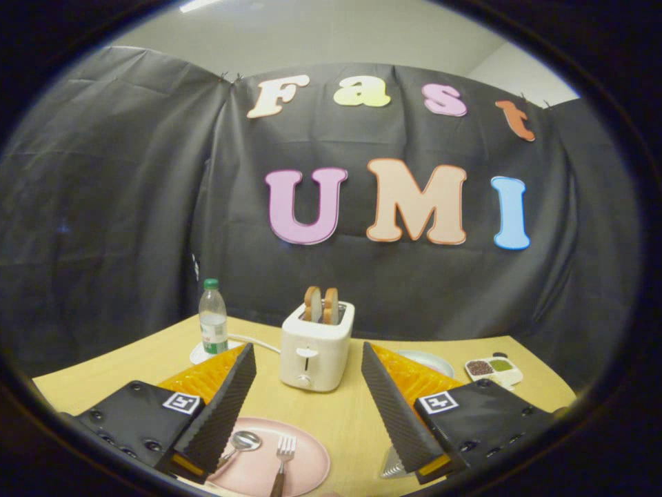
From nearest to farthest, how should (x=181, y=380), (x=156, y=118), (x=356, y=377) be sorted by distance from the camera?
(x=181, y=380), (x=356, y=377), (x=156, y=118)

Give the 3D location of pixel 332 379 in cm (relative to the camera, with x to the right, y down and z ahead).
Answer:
(0.6, 28.7, 36.7)

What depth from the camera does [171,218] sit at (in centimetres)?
71.9

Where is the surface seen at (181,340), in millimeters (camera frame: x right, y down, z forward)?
(-417, 294, 480)

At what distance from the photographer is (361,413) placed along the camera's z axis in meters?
0.311

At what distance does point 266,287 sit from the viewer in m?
0.799

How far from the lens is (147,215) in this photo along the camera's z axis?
2.107 feet

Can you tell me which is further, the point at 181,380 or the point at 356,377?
the point at 356,377

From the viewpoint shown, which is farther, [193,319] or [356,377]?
[193,319]

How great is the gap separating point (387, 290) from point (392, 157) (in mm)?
537

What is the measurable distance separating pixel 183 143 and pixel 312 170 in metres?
0.603

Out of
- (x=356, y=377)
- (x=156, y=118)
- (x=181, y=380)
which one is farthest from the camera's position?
(x=156, y=118)

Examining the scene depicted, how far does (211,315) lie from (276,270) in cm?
39.8

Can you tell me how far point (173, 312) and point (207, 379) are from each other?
89.6cm

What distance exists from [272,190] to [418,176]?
534 millimetres

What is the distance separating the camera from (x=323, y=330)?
0.379 m

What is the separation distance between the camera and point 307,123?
30.86 inches

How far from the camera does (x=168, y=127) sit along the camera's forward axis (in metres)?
0.643

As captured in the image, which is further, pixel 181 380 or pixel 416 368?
pixel 416 368

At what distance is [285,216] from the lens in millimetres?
790

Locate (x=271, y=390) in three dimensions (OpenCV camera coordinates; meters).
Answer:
(-0.117, 0.332, 0.364)

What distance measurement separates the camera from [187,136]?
72.7 centimetres

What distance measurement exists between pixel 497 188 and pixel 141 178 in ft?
4.429
